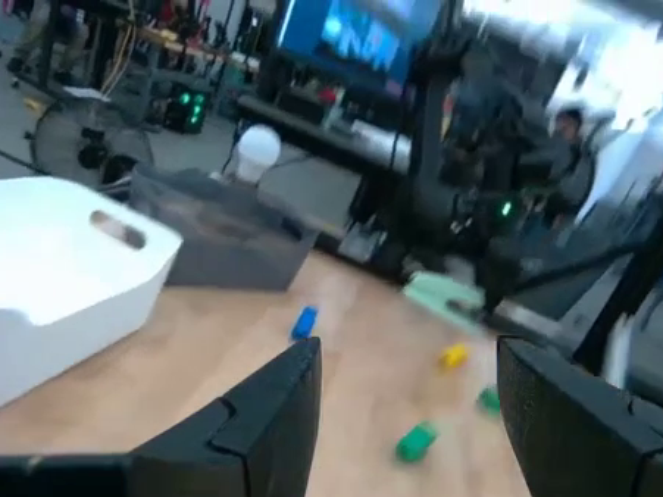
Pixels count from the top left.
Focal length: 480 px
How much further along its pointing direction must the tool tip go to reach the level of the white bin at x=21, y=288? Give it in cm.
About 25.9 centimetres.
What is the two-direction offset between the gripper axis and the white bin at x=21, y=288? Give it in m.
To line the gripper up with the white bin at x=21, y=288 in its own frame, it should move 0.290 metres to the left and 0.091 metres down.
